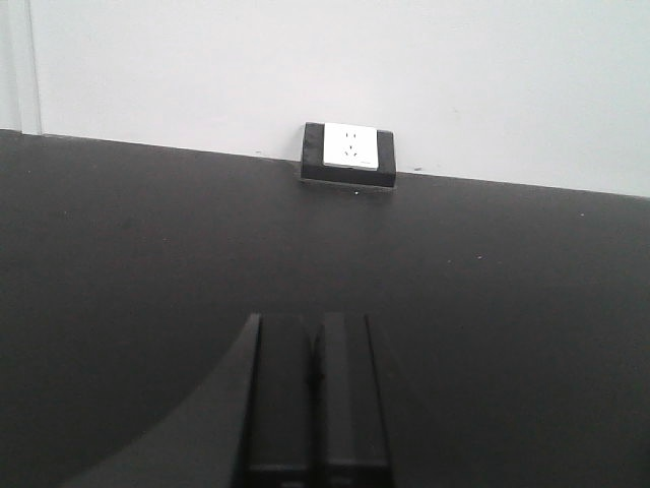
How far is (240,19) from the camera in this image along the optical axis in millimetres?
749

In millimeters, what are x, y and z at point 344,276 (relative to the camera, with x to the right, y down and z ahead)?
(31, 54, 504)

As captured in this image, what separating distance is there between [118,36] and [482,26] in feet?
1.798

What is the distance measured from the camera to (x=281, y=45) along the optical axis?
2.513ft

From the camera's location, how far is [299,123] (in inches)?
32.26

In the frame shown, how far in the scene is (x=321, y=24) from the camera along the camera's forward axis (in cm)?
75.6

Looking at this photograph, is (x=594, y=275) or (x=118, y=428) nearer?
(x=118, y=428)

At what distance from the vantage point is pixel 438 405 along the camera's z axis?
13.91 inches

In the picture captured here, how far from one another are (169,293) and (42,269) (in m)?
0.116

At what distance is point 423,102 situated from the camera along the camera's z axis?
0.811m

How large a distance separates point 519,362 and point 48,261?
0.418 meters

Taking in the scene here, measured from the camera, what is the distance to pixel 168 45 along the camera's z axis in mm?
761

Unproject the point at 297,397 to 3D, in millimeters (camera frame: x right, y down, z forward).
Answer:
(-3, 31, 90)

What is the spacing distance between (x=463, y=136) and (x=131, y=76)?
54.1 centimetres

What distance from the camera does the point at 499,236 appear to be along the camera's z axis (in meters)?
0.648

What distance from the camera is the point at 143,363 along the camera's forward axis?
35.2 cm

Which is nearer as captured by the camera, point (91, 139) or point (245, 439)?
point (245, 439)

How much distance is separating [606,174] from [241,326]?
2.469 ft

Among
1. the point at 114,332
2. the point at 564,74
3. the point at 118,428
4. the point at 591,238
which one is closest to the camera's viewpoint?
the point at 118,428

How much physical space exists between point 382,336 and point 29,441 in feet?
0.846

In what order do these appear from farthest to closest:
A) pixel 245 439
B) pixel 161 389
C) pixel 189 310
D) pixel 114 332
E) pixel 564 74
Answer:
pixel 564 74, pixel 189 310, pixel 114 332, pixel 161 389, pixel 245 439

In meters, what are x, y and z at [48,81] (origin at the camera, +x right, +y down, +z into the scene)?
(-0.411, -0.216, 0.779)

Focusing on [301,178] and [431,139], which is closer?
[301,178]
